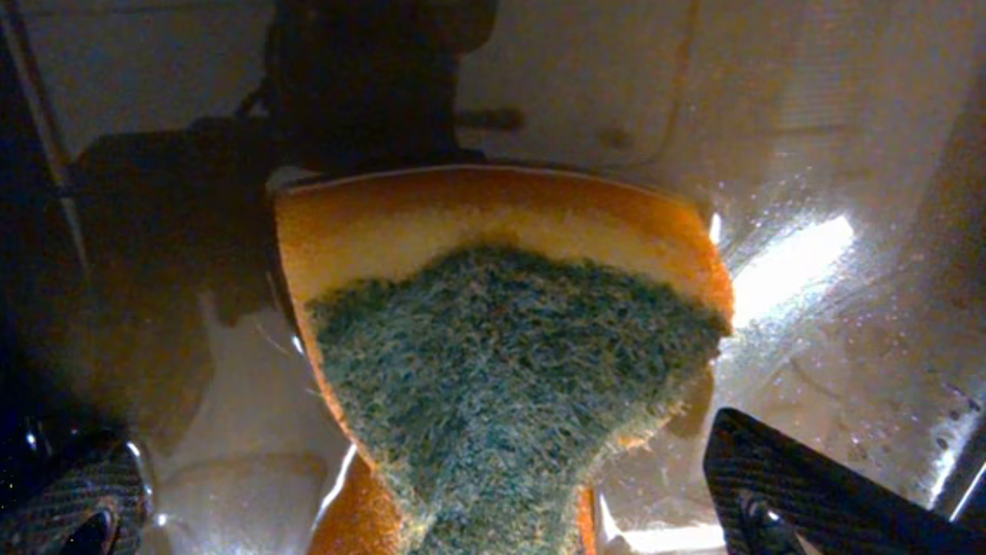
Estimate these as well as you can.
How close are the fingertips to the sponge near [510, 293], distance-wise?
0.037 m in a straight line.
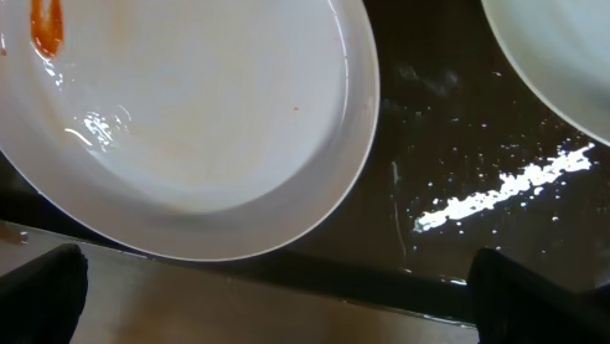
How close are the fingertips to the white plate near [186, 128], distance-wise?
0.120 m in a straight line.
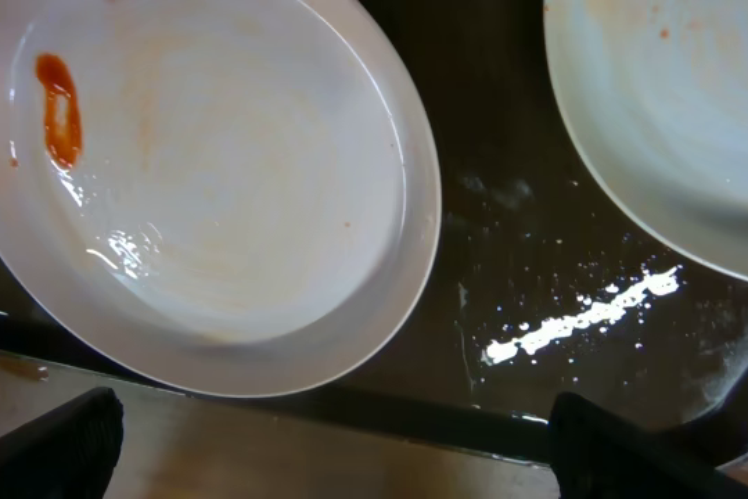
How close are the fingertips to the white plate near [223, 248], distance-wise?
0.120 m in a straight line.
